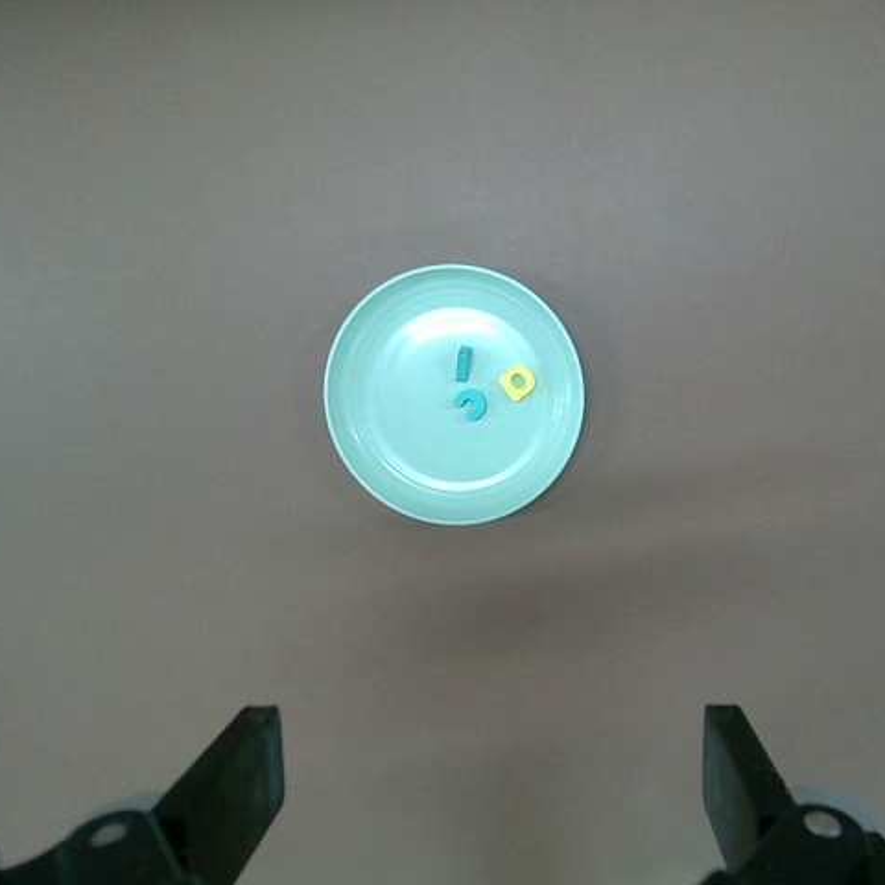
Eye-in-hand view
(1) Within 4 cm, is the end effector aimed at the green plate at 454,452?
a. No
b. Yes
Solution: a
(2) How far ahead, along the approach direction, is the green plate at 454,452 from the gripper fingers?
a. 21.3 cm
b. 11.2 cm
c. 40.5 cm
Solution: c
